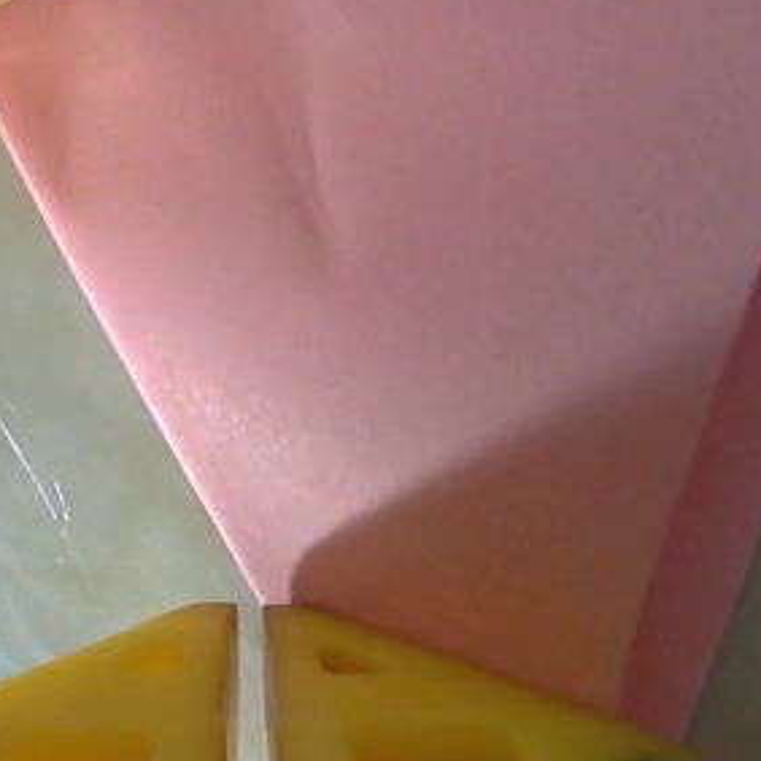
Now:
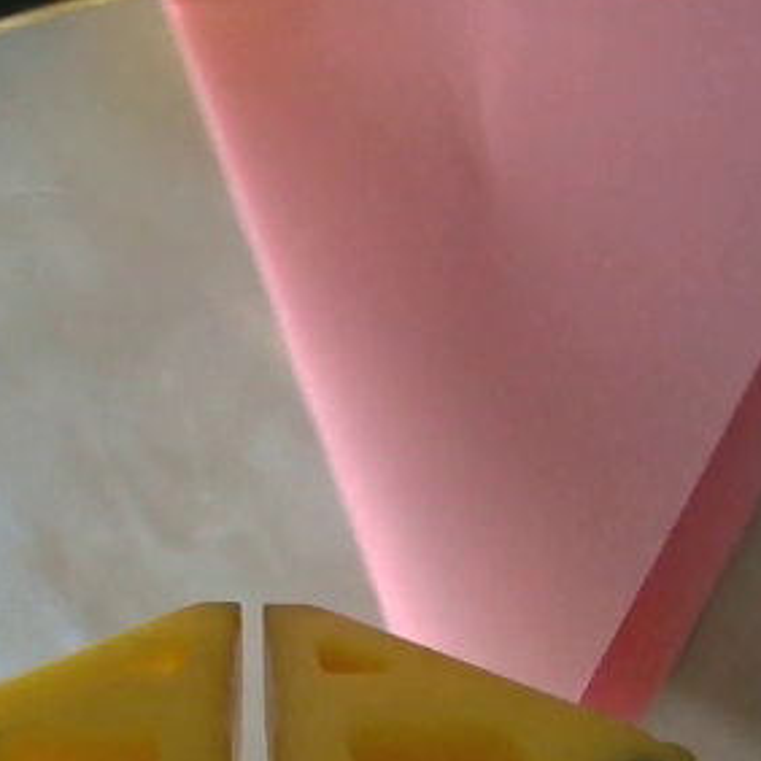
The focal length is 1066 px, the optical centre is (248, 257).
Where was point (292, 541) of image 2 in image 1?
hidden
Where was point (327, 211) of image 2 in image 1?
[175, 272]
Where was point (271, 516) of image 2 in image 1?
hidden
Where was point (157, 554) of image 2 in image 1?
hidden
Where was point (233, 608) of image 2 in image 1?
on the gripper
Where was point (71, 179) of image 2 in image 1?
out of view
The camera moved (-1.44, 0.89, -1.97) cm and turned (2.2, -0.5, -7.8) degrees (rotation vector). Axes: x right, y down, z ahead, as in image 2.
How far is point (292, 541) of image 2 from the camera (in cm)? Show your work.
Same point in image 1: hidden, so can't triangulate
Estimated depth ≈ 12.2 cm
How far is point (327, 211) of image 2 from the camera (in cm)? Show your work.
Same point in image 1: (175, 272)
Lens distortion: small
Corrected for the turn = (175, 272) rotated by (-2.2, 0.5, 7.8) degrees = (180, 303)
Disparity in x = 180 - 327 = -147 px
Pixels from centre = 180 - 248 = -68 px
Depth = (focal length × move right - pixels from centre × move ahead) / disparity = (1066 × (-1.44) - (-68) × (-1.97)) / (-147) = (-1535.04 - 133.96) / (-147) = -1669 / (-147) = 11.4 cm
